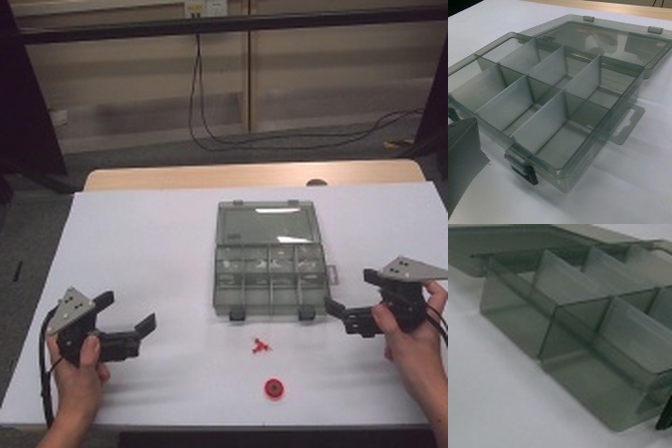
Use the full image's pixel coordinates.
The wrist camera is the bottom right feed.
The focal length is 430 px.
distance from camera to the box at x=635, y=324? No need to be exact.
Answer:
The box at x=635, y=324 sits 269 millimeters from the camera.
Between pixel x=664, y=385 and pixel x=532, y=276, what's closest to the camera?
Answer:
Looking at pixel x=664, y=385 and pixel x=532, y=276, what sits nearer the lens is pixel x=664, y=385.
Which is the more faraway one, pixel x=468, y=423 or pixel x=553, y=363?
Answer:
Given pixel x=468, y=423 and pixel x=553, y=363, the farther one from the lens is pixel x=553, y=363.
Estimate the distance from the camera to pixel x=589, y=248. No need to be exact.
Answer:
Pixel x=589, y=248 is at a depth of 343 millimeters.
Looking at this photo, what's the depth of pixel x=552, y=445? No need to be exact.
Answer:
In camera coordinates, pixel x=552, y=445 has a depth of 210 millimeters.
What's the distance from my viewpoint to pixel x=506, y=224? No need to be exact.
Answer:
The range from the camera to pixel x=506, y=224 is 439 millimeters.
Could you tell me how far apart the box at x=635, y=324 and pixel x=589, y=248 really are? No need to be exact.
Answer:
distance from the box at x=635, y=324 to pixel x=589, y=248 is roughly 96 millimeters
